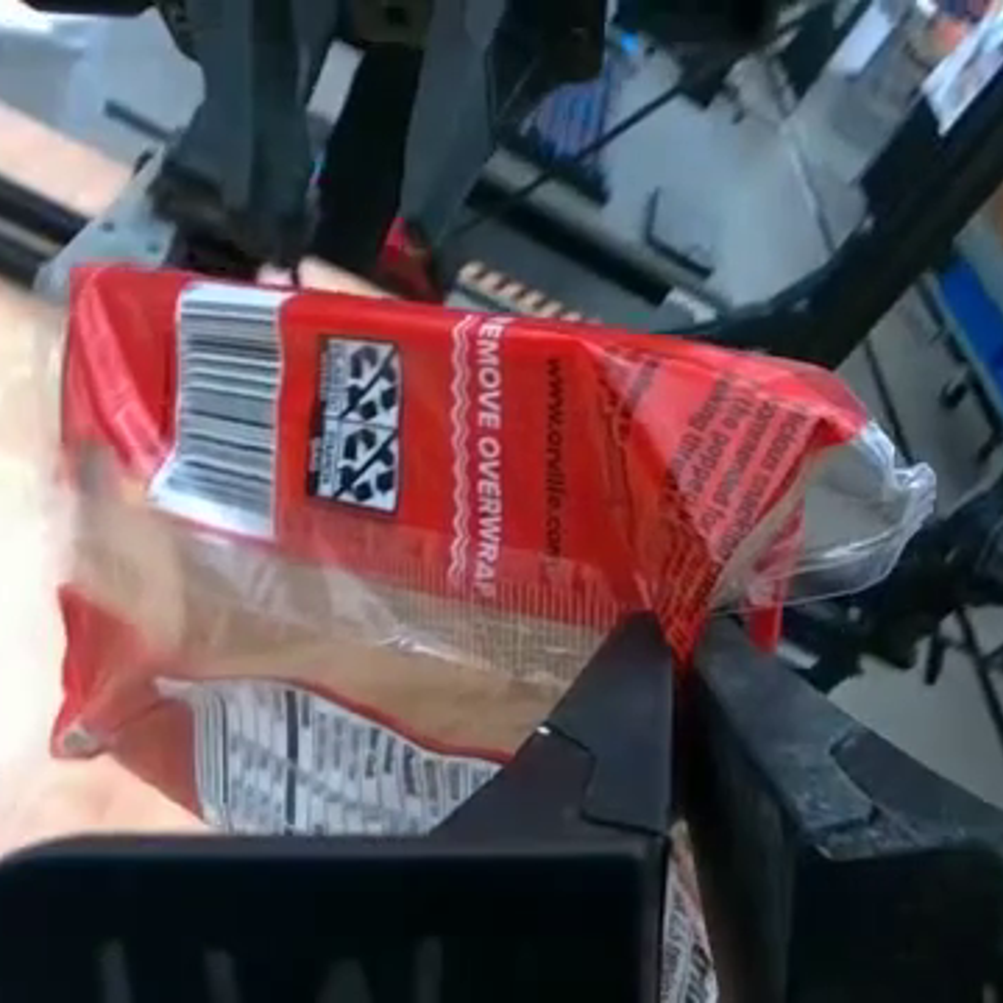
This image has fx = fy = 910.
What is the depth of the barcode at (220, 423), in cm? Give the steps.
Actual size: about 3.5 cm
Endpoints: (210, 525), (234, 287)
Size in the image = sqrt((234 - 210)^2 + (525 - 287)^2) = 239 px
Distance = focal length * actual size / size in the image = 910 * 3.5 / 239 = 13.3 cm
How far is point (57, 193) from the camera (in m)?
0.619
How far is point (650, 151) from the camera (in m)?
1.073
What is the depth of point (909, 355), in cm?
368.6
